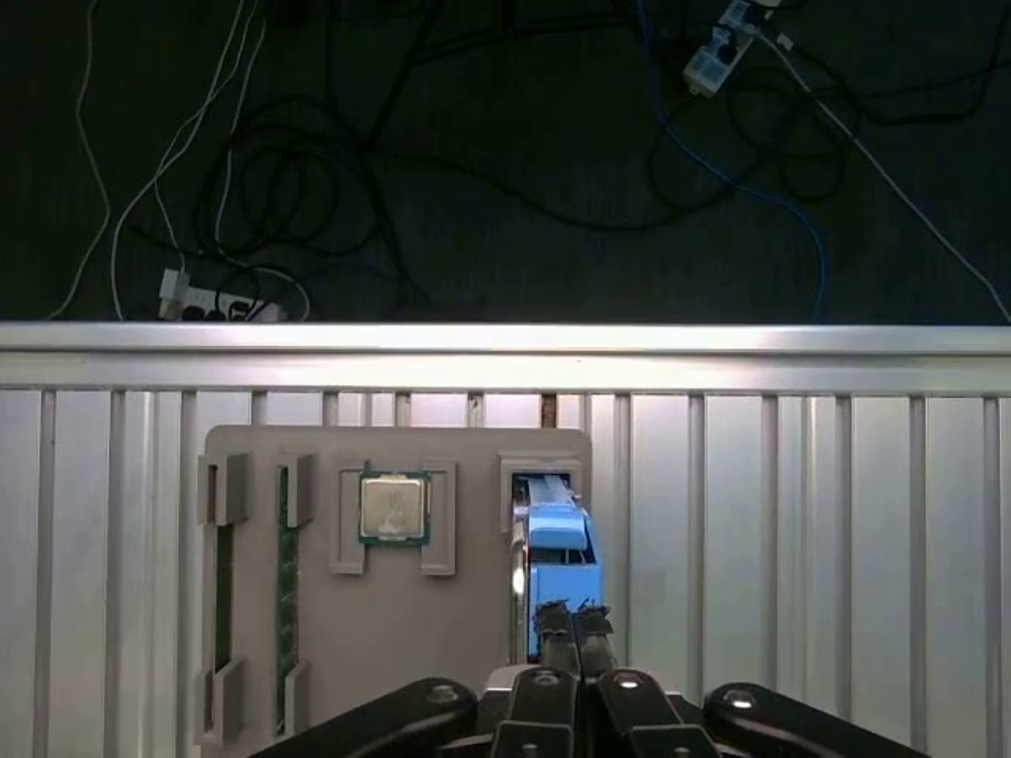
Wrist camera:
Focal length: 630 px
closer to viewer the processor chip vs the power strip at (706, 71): the processor chip
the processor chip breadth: 3 centimeters
